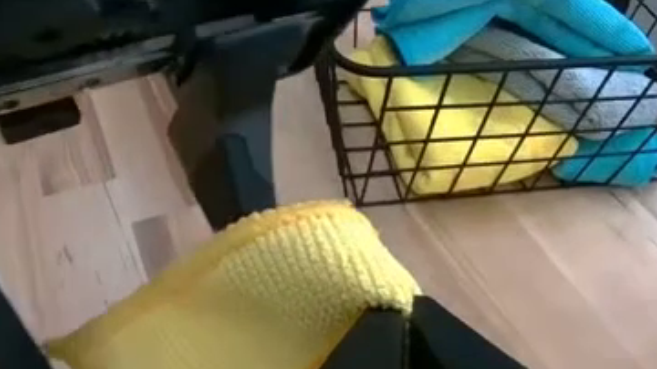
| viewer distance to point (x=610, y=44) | 391 millimeters. |
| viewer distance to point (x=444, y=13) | 398 millimeters. |
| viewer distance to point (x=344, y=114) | 440 millimeters. |
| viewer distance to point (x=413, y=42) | 403 millimeters. |
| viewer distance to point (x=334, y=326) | 112 millimeters. |
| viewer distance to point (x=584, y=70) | 376 millimeters. |
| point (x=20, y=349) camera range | 138 millimeters. |
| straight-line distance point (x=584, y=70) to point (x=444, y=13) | 98 millimeters. |
